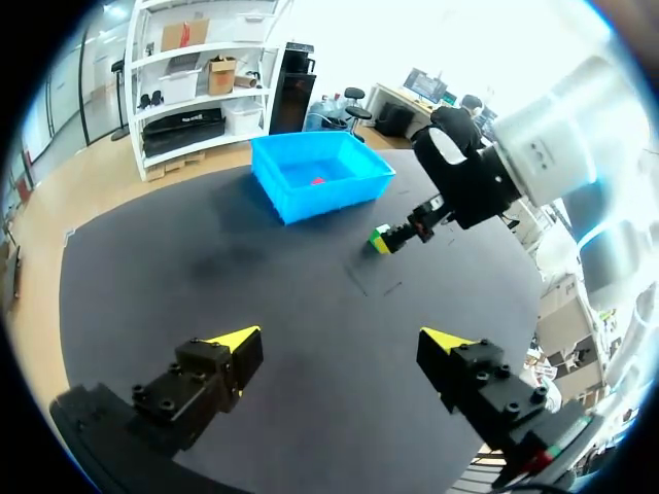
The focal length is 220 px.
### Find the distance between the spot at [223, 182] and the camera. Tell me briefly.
The distance from the camera to the spot at [223, 182] is 34.3cm.

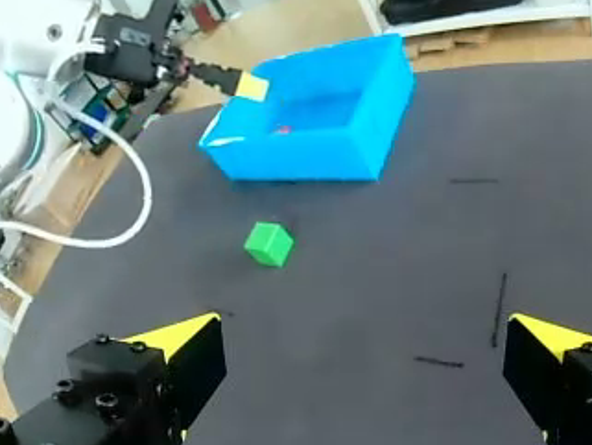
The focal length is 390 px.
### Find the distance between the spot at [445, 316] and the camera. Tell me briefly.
The distance from the camera to the spot at [445, 316] is 26.5cm.

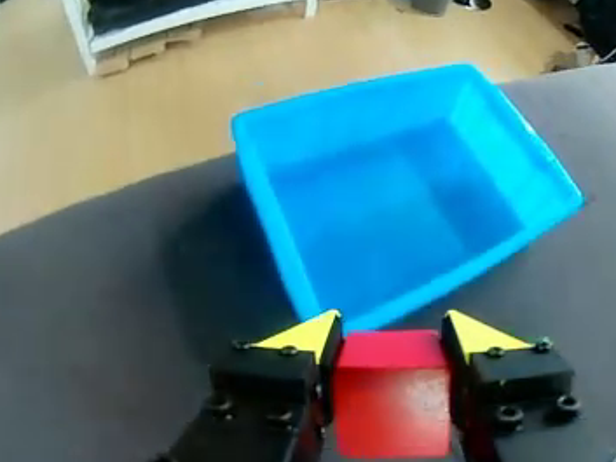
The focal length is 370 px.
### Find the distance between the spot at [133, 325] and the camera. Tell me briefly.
The distance from the camera to the spot at [133, 325] is 25.8cm.

